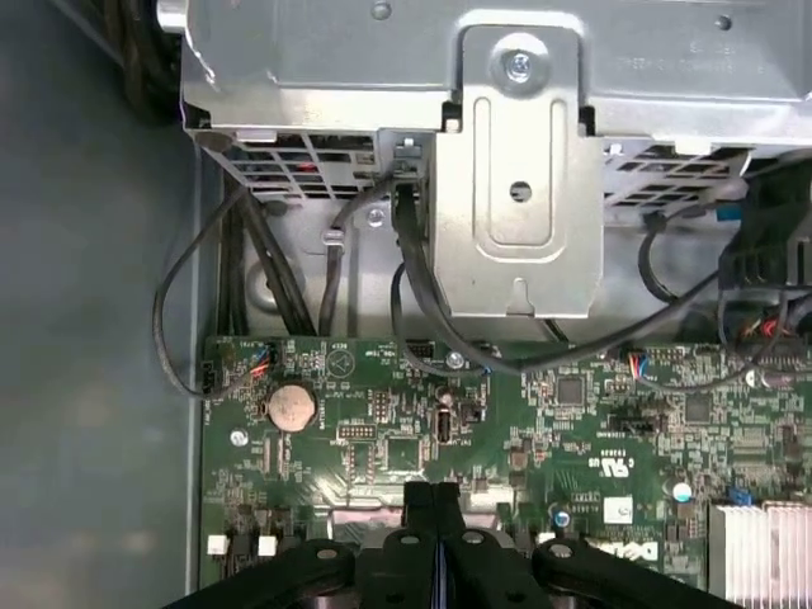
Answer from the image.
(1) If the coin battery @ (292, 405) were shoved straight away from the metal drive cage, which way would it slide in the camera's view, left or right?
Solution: left
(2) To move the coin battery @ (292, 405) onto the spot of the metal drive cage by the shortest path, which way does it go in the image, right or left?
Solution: right
